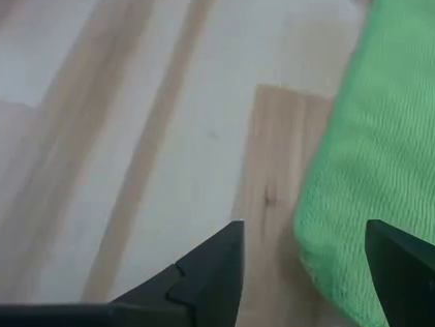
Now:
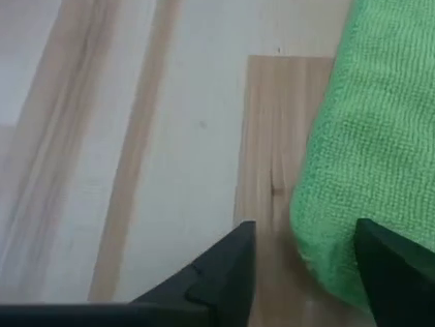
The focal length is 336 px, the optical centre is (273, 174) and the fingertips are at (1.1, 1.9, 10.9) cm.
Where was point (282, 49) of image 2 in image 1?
[287, 84]
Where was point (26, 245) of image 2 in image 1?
[32, 230]
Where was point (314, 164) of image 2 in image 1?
[311, 192]
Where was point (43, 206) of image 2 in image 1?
[53, 194]
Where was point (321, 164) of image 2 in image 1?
[317, 193]
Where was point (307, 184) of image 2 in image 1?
[305, 209]
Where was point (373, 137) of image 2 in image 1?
[361, 177]
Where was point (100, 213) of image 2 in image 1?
[108, 205]
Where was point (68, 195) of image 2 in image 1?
[78, 187]
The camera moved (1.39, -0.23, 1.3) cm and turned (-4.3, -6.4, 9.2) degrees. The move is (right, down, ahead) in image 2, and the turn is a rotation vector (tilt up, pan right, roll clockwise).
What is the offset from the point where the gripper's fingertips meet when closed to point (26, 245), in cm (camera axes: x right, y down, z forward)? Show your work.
Match in image 1: (32, 230)
Lens distortion: small
Without the rotation = (32, 230) rotated by (4.3, 6.4, -9.2) degrees = (96, 233)
Disparity in x = 96 − 26 = 70 px
Pixels from centre = 96 − 273 = -177 px
Depth = (focal length × move right − pixels from centre × move ahead) / disparity = (336 × 1.39 − (-177) × 1.3) / 70 = (467.04 − (-230.1)) / 70 = 697.14 / 70 = 10.0 cm
Right of the camera = (x − centre x) × depth / focal length = (26 − 273) × 10.0 / 336 = -7.4 cm
Down from the camera = (y − centre y) × depth / focal length = (245 − 174) × 10.0 / 336 = 2.1 cm
From the fingertips = (right, down, depth) − fingertips = (-7.4, 2.1, 10.0) − (1.1, 1.9, 10.9) = (-8.5, 0.2, -0.9) cm
Between the fingers? no
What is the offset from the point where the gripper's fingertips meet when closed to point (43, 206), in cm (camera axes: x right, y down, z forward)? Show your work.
Match in image 1: (53, 194)
Lens distortion: small
Without the rotation = (53, 194) rotated by (4.3, 6.4, -9.2) degrees = (108, 198)
Disparity in x = 108 − 43 = 65 px
Pixels from centre = 108 − 273 = -165 px
Depth = (focal length × move right − pixels from centre × move ahead) / disparity = (336 × 1.39 − (-165) × 1.3) / 65 = (467.04 − (-214.5)) / 65 = 681.54 / 65 = 10.5 cm
Right of the camera = (x − centre x) × depth / focal length = (43 − 273) × 10.5 / 336 = -7.2 cm
Down from the camera = (y − centre y) × depth / focal length = (206 − 174) × 10.5 / 336 = 1.0 cm
From the fingertips = (right, down, depth) − fingertips = (-7.2, 1.0, 10.5) − (1.1, 1.9, 10.9) = (-8.3, -0.9, -0.4) cm
Between the fingers? no
